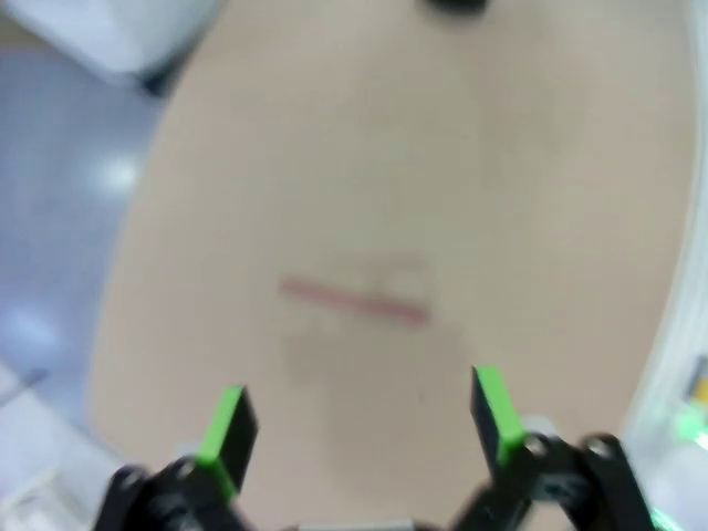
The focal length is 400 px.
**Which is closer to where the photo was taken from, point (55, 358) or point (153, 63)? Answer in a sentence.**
Point (153, 63) is the nearer one.

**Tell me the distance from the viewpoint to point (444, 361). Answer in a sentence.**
The depth is 36.9 cm.

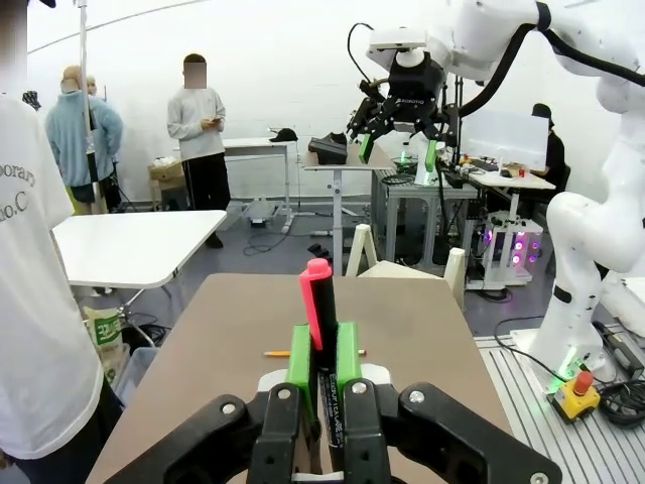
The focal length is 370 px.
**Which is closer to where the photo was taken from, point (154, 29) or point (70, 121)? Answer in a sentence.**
Point (70, 121) is the nearer one.

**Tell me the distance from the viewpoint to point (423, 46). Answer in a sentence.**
The depth is 41.7 cm.

